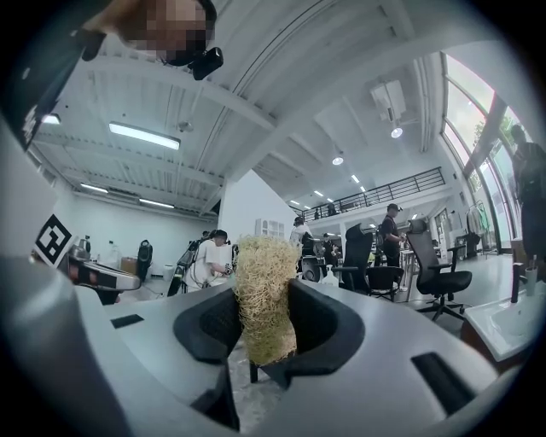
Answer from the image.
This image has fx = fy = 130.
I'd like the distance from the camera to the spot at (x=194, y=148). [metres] Looks like 1.962 metres.
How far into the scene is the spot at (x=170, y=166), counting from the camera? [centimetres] It's about 219.7 centimetres away.
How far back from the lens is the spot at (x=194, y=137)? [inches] Roughly 68.6 inches.
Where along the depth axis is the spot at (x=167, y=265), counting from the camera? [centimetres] The depth is 364.7 centimetres.
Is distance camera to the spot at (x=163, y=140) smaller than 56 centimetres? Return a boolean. false
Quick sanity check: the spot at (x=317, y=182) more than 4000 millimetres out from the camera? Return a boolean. true
